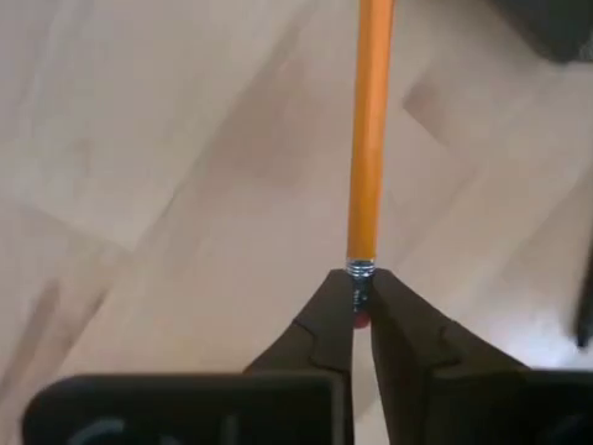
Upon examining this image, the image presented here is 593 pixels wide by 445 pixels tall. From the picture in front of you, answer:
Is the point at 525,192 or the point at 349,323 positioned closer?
the point at 349,323

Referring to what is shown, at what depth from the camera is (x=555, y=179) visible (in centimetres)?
17.2

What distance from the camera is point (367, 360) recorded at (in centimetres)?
19.1

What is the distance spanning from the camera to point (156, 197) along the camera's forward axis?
0.135 m

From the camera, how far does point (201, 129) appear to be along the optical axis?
0.129 meters

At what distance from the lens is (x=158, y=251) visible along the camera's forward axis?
0.470 feet

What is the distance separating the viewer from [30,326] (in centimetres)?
14.4

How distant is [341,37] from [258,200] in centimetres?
6.1

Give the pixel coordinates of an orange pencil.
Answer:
[370,124]

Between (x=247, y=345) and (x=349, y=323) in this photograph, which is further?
(x=247, y=345)

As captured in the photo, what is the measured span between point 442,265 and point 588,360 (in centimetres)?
14.2

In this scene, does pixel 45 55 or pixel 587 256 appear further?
pixel 587 256

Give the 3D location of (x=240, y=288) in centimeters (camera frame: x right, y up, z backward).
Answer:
(-2.2, -2.6, -15.7)

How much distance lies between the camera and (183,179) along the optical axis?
0.135m

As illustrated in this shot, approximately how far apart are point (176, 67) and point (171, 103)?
0.011 meters

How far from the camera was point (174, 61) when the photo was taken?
119 mm

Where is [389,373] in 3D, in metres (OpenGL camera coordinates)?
(0.017, -0.028, -0.072)

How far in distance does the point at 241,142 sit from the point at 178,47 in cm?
3.4
